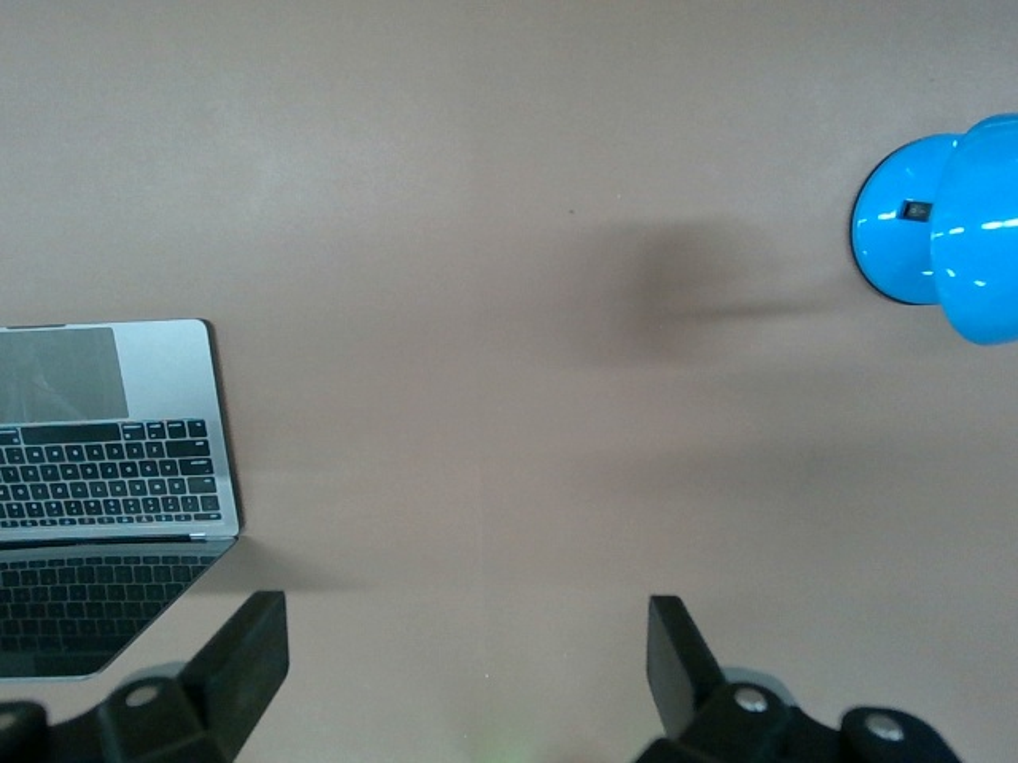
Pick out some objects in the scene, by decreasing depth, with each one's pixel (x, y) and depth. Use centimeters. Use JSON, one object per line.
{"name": "silver laptop", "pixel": [118, 491], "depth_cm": 58.0}
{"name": "blue desk lamp", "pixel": [936, 221], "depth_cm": 30.4}

